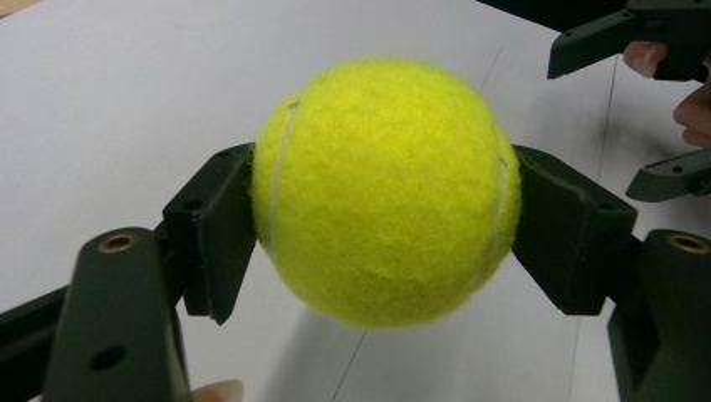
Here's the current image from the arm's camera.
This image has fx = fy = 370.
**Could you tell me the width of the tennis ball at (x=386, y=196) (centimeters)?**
5.1

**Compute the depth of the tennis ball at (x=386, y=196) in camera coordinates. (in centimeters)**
5.8

